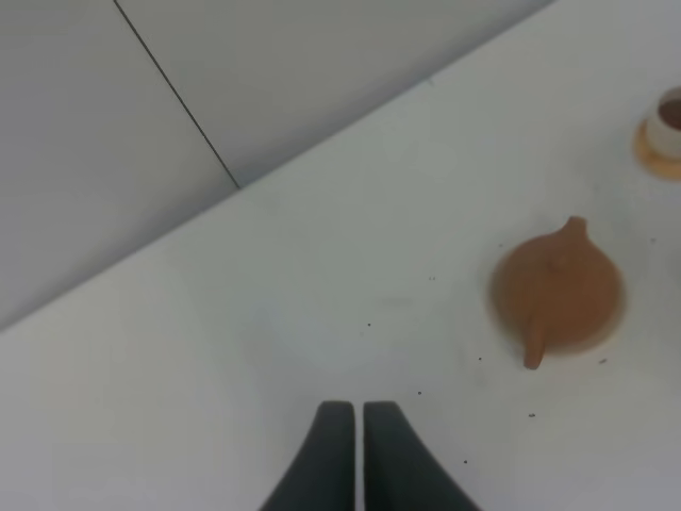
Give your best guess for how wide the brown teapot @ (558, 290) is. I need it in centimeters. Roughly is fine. 10 cm.
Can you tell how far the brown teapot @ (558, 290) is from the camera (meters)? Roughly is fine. 0.50 m.
